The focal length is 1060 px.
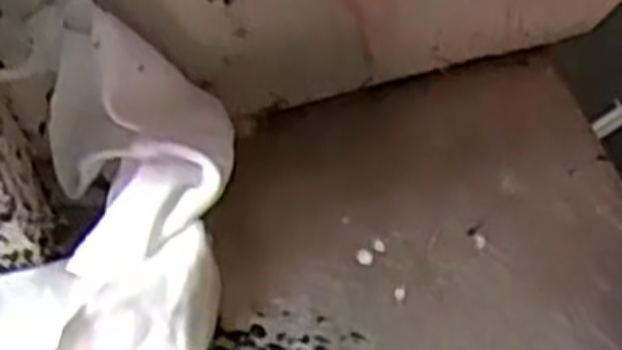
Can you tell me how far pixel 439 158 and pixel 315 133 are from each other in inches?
1.45

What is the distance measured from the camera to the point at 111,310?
24.6 cm

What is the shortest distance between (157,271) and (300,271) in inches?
1.69

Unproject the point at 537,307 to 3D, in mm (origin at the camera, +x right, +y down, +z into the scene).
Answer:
(57, 33, 263)

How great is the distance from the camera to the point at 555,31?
1.035 feet

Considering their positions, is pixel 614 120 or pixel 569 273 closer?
pixel 569 273

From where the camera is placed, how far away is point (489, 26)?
1.003 ft

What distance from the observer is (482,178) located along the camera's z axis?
292 millimetres

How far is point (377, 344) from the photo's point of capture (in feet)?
0.857

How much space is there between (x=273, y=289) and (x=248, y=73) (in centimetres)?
6.3

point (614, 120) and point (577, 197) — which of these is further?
point (614, 120)

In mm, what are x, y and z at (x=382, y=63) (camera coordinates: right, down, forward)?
(21, -32, 308)

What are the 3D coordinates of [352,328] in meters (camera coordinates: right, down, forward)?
(0.010, 0.038, 0.265)

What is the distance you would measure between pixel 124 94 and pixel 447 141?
0.308 feet

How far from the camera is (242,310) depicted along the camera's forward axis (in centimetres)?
27.1

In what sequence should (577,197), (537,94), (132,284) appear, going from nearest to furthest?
(132,284)
(577,197)
(537,94)

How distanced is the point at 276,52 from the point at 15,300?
0.096 m

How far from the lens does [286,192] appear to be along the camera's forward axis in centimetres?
29.2

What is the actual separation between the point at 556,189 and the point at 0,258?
146 mm

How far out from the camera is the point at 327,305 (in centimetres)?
27.1

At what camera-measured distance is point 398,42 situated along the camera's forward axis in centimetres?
30.3

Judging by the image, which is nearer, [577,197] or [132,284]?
[132,284]

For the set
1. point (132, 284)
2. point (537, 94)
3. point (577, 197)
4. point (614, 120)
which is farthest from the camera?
point (614, 120)
